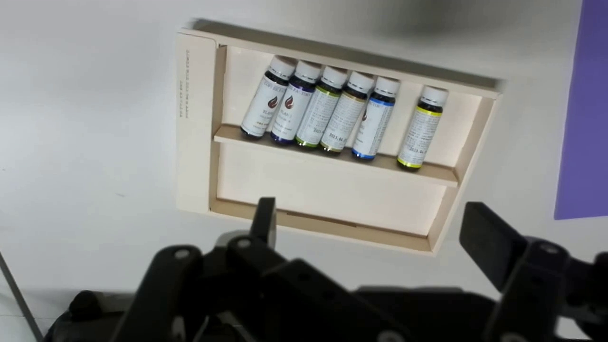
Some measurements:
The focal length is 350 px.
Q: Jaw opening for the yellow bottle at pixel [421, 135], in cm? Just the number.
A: 2.5
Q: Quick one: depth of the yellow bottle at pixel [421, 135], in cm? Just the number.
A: 32.5
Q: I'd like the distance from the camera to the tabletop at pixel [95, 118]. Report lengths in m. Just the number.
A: 0.361
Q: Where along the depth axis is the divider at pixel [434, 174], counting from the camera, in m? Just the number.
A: 0.348
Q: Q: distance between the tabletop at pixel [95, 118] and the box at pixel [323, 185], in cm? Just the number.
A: 24.7
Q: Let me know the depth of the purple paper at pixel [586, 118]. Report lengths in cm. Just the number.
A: 32.6
